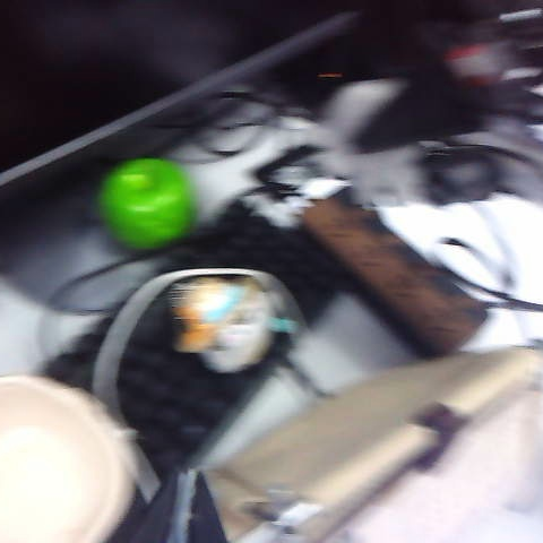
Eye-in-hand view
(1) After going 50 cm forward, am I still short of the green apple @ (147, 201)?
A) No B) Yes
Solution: A
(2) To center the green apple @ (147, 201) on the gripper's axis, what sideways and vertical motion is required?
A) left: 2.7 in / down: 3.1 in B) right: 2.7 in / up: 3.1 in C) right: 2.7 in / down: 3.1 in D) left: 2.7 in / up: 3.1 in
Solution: A
